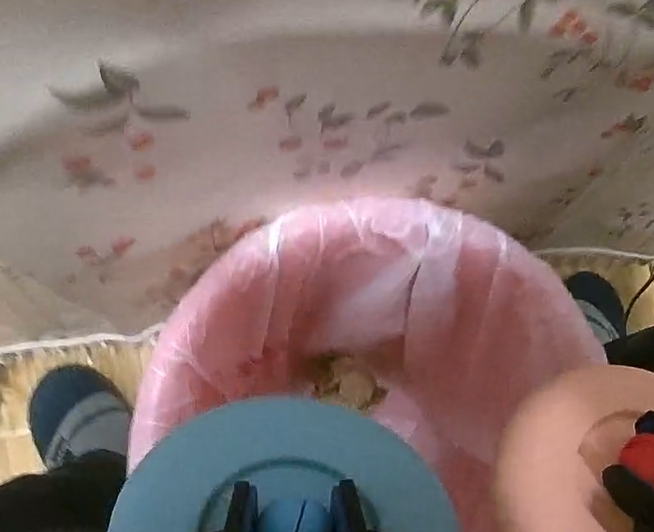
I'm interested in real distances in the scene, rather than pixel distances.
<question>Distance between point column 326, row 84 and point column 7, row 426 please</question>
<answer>About 54.0 cm</answer>
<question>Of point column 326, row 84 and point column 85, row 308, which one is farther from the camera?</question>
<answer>Point column 85, row 308</answer>
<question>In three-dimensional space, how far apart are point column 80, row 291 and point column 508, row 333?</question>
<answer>About 27.2 cm</answer>
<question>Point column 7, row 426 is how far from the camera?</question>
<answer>About 49.2 cm</answer>
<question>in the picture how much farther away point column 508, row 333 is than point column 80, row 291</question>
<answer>About 5.4 cm</answer>
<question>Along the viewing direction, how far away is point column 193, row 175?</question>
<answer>About 22.1 cm</answer>
